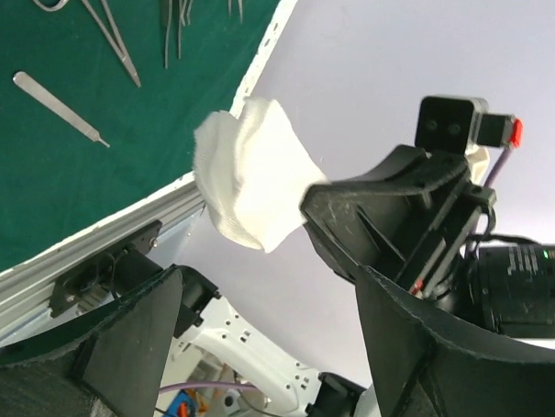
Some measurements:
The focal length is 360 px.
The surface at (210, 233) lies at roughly 81 centimetres from the camera.
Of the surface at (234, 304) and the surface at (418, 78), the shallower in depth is the surface at (418, 78).
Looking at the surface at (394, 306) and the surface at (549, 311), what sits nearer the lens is the surface at (394, 306).
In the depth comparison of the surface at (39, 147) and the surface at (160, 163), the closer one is the surface at (39, 147).
